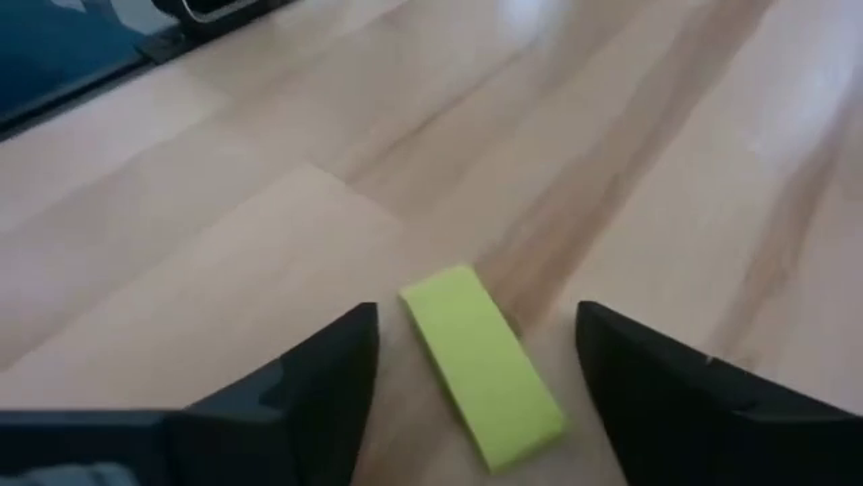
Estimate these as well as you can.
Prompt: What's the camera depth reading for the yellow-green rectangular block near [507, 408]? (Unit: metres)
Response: 0.091

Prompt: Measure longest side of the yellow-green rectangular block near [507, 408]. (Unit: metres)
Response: 0.044

